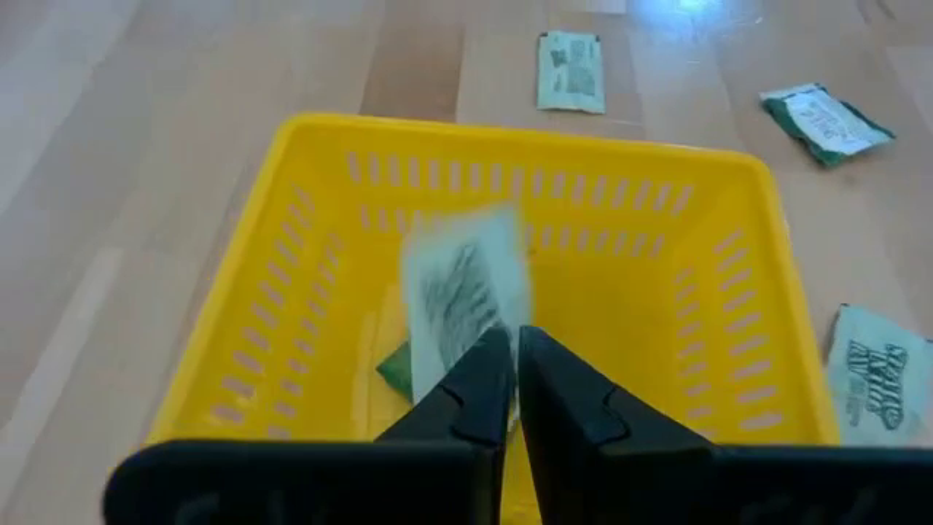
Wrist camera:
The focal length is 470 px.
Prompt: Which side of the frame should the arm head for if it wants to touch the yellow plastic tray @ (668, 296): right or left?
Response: right

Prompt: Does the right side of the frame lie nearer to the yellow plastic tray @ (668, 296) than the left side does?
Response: yes

